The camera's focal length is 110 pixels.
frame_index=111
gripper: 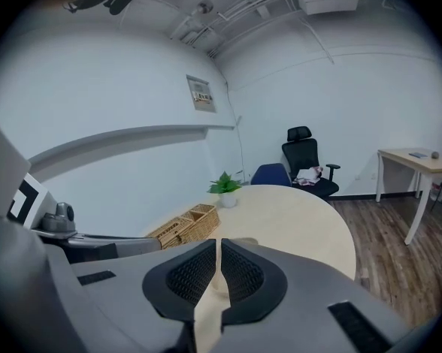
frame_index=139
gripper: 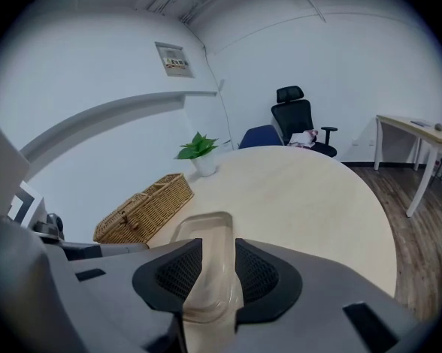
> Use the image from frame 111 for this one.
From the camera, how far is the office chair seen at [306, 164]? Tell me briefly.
Around 1.33 m.
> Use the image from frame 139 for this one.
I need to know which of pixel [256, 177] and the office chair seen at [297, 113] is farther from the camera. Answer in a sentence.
I think the office chair seen at [297, 113].
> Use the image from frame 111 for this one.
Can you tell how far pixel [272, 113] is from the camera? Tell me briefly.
Looks like 1.52 m.
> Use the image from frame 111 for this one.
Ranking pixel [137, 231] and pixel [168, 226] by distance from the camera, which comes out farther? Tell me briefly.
Pixel [137, 231], I'd say.
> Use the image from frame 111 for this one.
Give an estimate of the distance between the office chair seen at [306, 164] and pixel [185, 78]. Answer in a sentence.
I get 1.92 m.
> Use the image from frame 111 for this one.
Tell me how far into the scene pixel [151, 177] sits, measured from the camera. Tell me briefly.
Maybe 0.96 m.
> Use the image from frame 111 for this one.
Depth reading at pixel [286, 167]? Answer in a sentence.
I'd estimate 1.62 m.
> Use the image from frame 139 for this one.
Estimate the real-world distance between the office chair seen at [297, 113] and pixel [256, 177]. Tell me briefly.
Best guess: 1.37 m.
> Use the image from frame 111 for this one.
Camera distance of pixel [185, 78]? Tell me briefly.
Looks like 1.14 m.
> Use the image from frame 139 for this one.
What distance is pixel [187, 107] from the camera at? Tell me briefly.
1.20 m, roughly.
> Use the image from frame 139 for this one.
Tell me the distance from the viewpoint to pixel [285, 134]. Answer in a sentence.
It's 1.27 m away.
